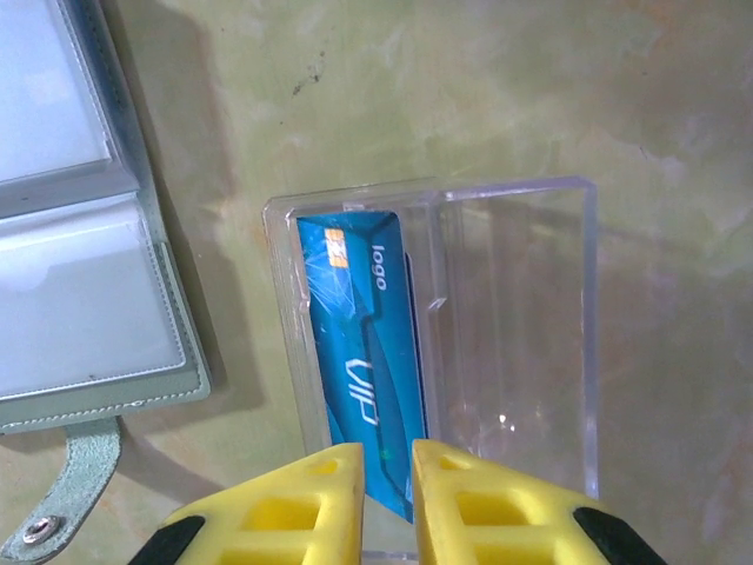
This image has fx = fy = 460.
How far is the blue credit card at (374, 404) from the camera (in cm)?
13.8
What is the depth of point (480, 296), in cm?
16.2
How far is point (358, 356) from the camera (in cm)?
13.3
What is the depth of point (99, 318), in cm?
15.6
